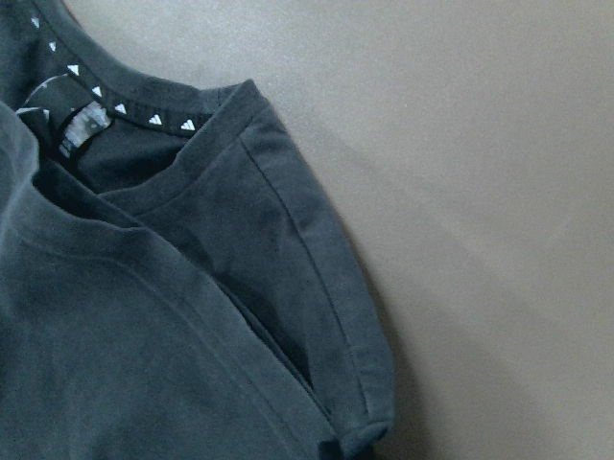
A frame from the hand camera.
In camera coordinates, the sleeve @ column 317, row 315 has a depth of 18.1 centimetres.
The point at column 190, row 233 has a depth from the camera of 20.7 centimetres.
Relative to the camera, the point at column 588, row 254 sits at a depth of 17.1 centimetres.
The point at column 51, row 137 is at a depth of 22.4 centimetres.
The distance from the camera to the point at column 424, row 124 is 18.9 centimetres.
